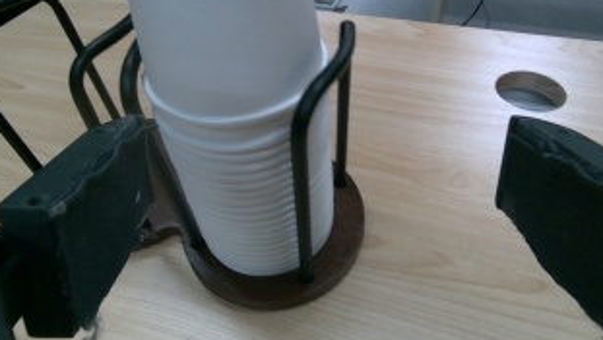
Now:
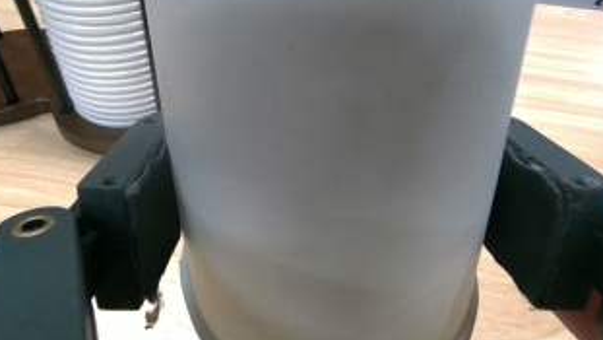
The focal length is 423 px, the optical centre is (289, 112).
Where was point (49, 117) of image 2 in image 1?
[178, 242]
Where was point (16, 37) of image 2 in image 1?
hidden
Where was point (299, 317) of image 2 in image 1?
out of view
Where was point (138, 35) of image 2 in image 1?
[289, 201]
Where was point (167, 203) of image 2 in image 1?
on the gripper
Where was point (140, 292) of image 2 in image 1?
on the gripper
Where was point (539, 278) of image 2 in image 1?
on the gripper
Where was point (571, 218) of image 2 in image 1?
on the gripper
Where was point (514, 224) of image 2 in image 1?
on the gripper
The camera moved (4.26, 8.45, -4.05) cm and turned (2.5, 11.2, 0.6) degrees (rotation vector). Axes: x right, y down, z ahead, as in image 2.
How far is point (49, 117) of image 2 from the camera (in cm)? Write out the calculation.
In image 1: (178, 242)
Lens distortion: small
With the camera's turn undone = (178, 242) rotated by (-2.5, -11.2, -0.6) degrees = (83, 275)
Parallax in y = 275 - 117 = 158 px
Pixels from centre = 275 - 112 = 163 px
Depth = (focal length · move down - pixels from centre · move ahead) / parallax = (423 · 8.45 - 163 · (-4.05)) / 158 = (3574.35 - (-660.15)) / 158 = 4234.5 / 158 = 26.8 cm
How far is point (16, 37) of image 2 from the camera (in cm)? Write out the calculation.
In image 1: hidden, so can't triangulate
Estimated depth ≈ 32.1 cm
